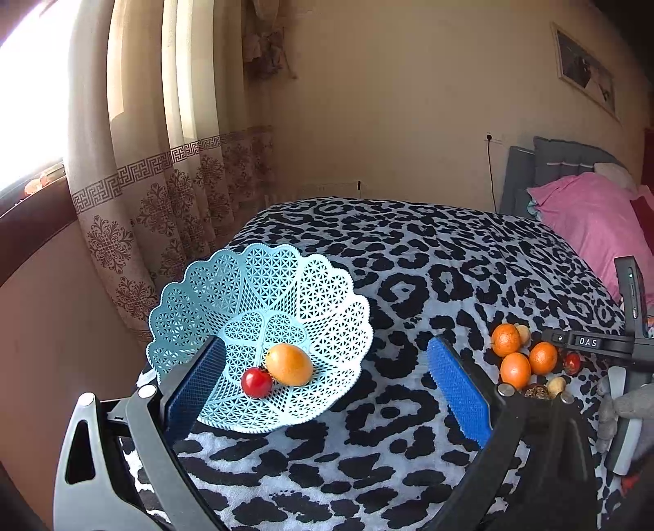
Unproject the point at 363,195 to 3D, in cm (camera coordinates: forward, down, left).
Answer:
(168.3, -50.7, -26.9)

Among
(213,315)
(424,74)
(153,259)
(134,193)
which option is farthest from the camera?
(424,74)

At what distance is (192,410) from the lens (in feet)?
0.237

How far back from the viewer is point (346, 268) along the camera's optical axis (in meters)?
0.362

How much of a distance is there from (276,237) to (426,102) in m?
1.519

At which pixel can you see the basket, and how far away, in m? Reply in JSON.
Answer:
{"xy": [262, 294], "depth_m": 0.302}

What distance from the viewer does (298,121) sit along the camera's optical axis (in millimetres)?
1443

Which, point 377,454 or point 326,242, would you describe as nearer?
point 377,454

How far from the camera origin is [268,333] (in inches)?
10.50

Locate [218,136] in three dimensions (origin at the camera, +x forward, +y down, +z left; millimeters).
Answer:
(868, -543, 435)

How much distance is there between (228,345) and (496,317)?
0.335 m

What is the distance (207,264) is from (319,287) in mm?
136

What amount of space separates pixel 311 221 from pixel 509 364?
15.90 inches

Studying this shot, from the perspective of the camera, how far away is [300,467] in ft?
0.499

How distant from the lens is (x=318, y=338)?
0.264 m

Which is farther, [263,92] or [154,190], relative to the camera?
[263,92]

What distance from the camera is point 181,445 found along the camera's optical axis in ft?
0.485

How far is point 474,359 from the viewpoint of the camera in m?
0.231
